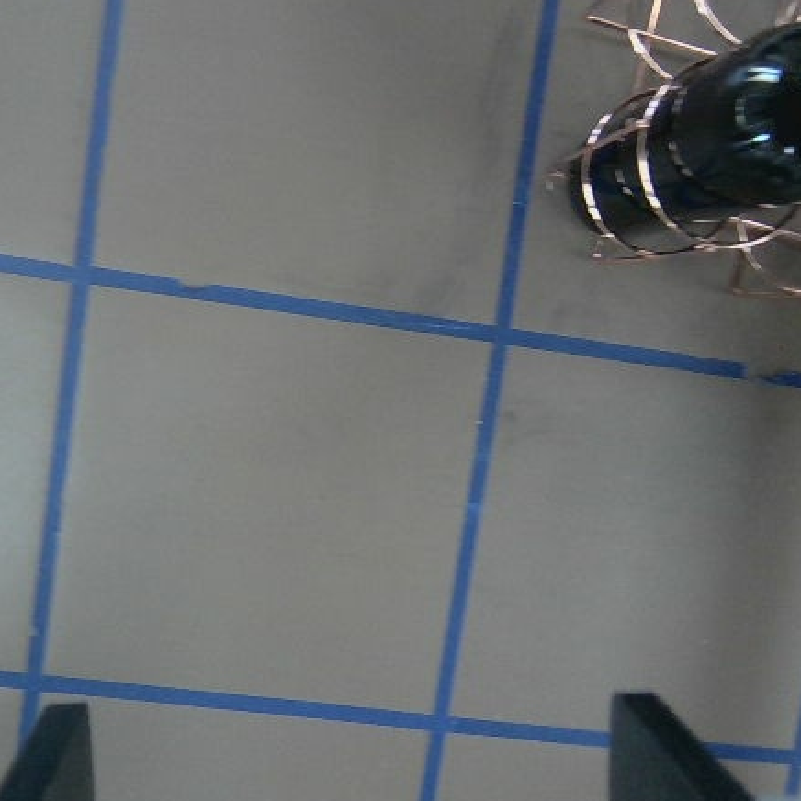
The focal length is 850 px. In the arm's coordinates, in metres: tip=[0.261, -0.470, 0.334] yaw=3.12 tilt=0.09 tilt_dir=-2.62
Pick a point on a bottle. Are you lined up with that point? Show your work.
Bottle: pixel (761, 125)
Spot straight below the gripper: (259, 477)
Gap right in the picture ≈ 0.191 m
Gap up in the picture ≈ 0.155 m
Picture right, in the arm's axes = (cos(yaw), sin(yaw)) = (cos(3.12), sin(3.12)) = (-1.000, 0.022)
Picture up, in the arm's axes = (-sin(yaw), cos(yaw)) = (-0.022, -1.000)
Move = gap right × picture right + gap up × picture up = 0.191 × (-1.000, 0.022) + 0.155 × (-0.022, -1.000) = (-0.194, -0.151) m
Goal = tip + move = (0.261, -0.470) + (-0.194, -0.151) = (0.067, -0.621) m
Distance to move = √((-0.194)² + (-0.151)²) = 0.246 m
Lined up (within 0.02 m)? 0.246 ≥ 0.02, so no
